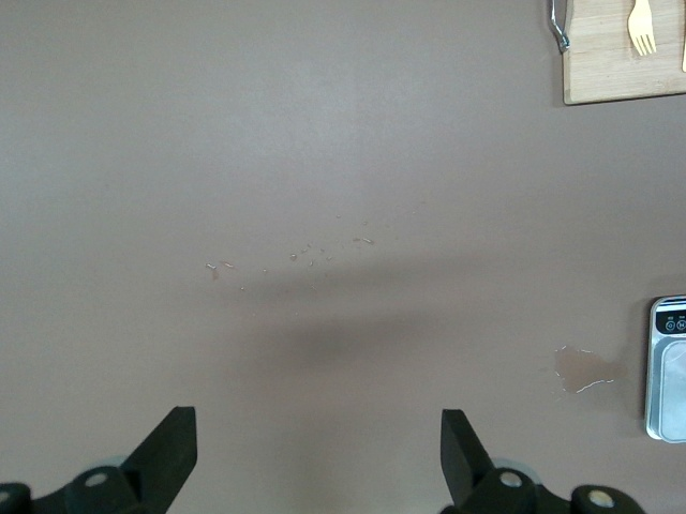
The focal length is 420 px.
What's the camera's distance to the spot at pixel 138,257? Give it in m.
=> 0.530m
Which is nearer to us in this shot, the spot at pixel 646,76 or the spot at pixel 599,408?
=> The spot at pixel 646,76
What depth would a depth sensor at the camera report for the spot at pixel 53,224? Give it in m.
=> 0.521m
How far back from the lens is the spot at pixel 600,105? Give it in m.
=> 0.497m
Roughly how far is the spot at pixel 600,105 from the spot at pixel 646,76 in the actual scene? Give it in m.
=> 0.054m
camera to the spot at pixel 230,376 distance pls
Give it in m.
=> 0.564m
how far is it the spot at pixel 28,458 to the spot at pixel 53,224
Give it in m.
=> 0.344m
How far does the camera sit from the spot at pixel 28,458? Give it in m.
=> 0.587m
